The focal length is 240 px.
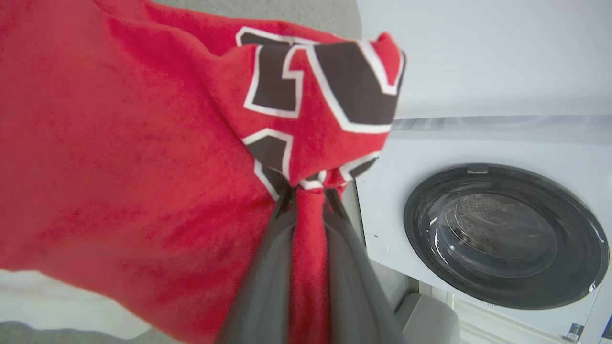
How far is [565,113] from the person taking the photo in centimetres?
42.1

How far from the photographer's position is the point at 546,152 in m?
0.41

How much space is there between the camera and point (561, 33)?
38.8 centimetres

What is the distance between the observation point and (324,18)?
24.3 cm

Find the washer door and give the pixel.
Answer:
(501, 234)

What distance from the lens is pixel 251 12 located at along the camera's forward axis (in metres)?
0.18

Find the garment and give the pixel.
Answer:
(119, 143)

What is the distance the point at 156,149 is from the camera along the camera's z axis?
0.362 feet
